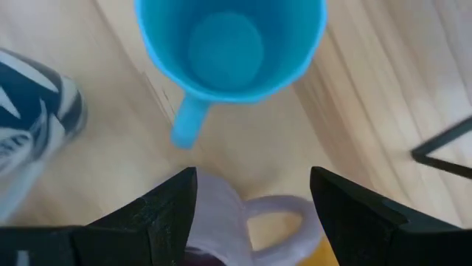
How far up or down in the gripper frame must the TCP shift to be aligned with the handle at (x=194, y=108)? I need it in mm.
Go 27 millimetres up.
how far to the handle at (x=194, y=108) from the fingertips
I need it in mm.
About 44 millimetres straight-line.
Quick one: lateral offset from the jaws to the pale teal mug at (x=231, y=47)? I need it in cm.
Maybe 1.3 centimetres left.
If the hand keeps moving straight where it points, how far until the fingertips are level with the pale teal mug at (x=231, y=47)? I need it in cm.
Still 11.1 centimetres.
